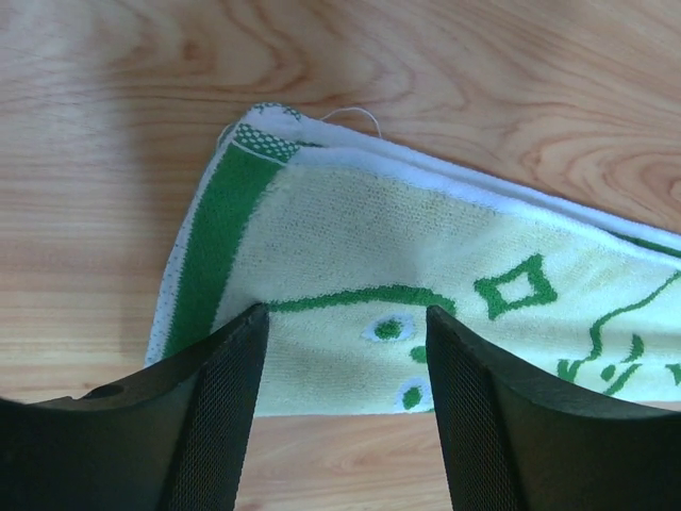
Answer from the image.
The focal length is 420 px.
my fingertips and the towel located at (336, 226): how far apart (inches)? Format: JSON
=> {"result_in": 1.4}
